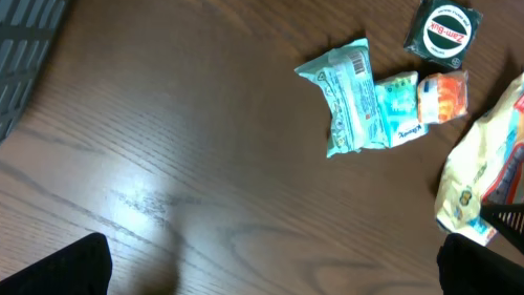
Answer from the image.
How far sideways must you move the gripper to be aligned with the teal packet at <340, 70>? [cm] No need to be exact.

7 cm to the right.

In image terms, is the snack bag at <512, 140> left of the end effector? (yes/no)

No.

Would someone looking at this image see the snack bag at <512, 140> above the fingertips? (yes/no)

Yes.

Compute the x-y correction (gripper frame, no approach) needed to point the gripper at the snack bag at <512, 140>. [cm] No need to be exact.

28 cm to the right, 11 cm down.

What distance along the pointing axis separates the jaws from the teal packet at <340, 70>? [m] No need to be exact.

About 0.27 m.

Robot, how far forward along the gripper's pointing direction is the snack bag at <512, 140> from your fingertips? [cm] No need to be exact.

About 28 cm.

